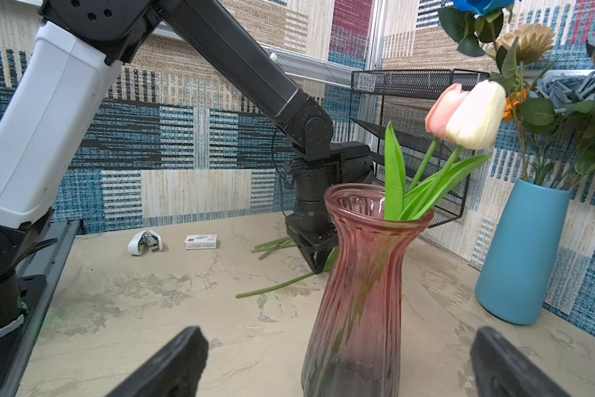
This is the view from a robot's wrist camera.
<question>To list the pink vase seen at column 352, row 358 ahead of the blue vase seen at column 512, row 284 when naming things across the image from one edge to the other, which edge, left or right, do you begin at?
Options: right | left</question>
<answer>left</answer>
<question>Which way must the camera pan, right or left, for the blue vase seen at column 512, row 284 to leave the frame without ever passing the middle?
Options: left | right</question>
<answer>left</answer>
